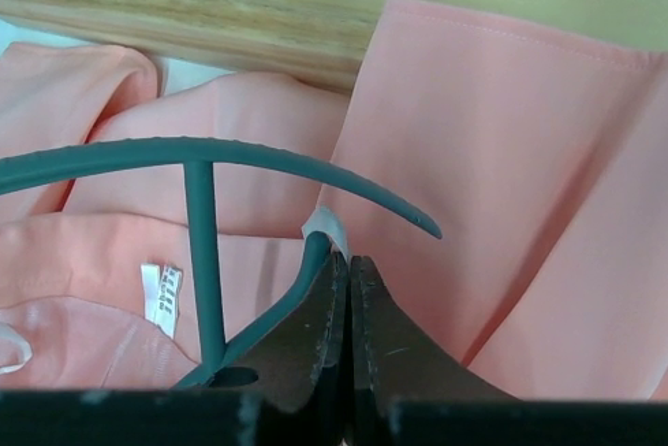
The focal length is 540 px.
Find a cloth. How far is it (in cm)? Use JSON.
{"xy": [596, 178], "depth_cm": 18.4}
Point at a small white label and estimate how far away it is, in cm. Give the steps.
Location: (161, 281)
Opposite edges: (161, 266), (161, 327)
Apparent span = 327 − 266 = 61 px
Actual span ≈ 3.1 cm
Depth = focal length × actual span ÷ apparent span = 540 × 3.1 ÷ 61 = 27.4 cm
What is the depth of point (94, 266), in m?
0.278
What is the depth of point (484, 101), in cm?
20.0
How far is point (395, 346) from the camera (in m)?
0.086
